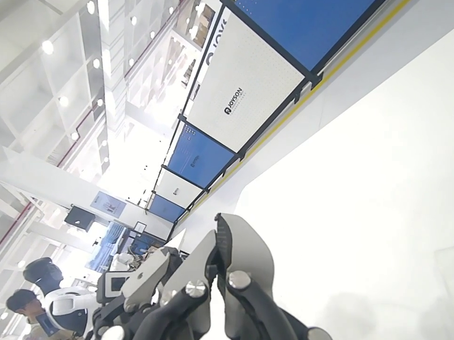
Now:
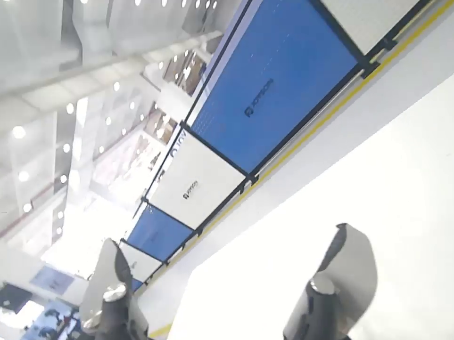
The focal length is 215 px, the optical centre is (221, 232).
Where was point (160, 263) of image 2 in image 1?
[200, 190]
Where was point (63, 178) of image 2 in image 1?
[100, 101]
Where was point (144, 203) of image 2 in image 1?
[181, 123]
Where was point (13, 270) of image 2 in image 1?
[76, 195]
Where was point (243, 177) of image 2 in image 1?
[301, 77]
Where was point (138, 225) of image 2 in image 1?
[177, 149]
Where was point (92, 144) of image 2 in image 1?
[121, 55]
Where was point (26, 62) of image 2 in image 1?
out of view
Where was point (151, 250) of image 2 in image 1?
[192, 176]
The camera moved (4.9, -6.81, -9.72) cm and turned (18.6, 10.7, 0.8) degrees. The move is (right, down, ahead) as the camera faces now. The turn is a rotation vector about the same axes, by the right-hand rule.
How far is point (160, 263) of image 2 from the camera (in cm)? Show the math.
Match in image 1: (200, 190)
Lens distortion: small
Without the rotation = (200, 190) rotated by (-18.6, -10.7, -0.8) degrees = (158, 261)
Disparity in x = 158 - 160 = -2 px, too small to triangulate
Estimated depth ≈ 386.5 cm
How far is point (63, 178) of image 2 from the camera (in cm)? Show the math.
Match in image 1: (100, 101)
Lens distortion: small
Without the rotation = (100, 101) rotated by (-18.6, -10.7, -0.8) degrees = (61, 175)
Disparity in y = 175 - 178 = -3 px, too small to triangulate
Estimated depth ≈ 504.0 cm
